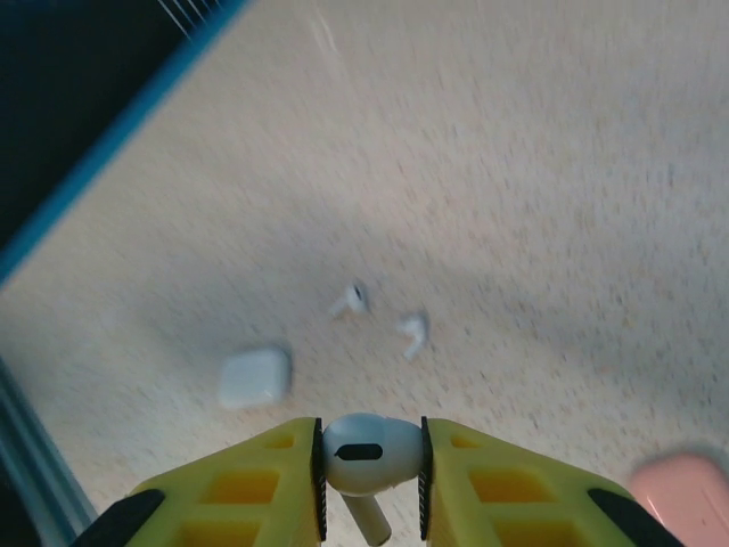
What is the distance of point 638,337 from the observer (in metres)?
0.270

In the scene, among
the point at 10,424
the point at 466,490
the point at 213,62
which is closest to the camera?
the point at 466,490

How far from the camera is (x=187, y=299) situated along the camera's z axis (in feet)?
1.402

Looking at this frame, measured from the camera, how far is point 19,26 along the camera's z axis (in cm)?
54.0

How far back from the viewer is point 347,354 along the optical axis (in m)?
0.337

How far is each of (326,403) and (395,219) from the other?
0.160 m

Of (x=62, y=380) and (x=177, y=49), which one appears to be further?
(x=177, y=49)

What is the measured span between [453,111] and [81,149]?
547mm

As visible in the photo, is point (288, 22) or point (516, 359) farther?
point (288, 22)

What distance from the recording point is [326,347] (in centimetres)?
34.7

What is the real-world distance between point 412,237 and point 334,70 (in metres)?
0.257

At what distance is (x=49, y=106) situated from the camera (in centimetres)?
59.2

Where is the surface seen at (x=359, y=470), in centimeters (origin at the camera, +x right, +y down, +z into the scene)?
(-0.1, 3.4, 8.0)

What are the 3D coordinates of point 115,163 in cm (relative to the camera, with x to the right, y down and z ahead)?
(-33.6, -15.3, 59.2)

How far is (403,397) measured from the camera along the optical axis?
1.008ft

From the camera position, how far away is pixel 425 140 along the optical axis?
404 millimetres

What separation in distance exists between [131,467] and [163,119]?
44.4cm
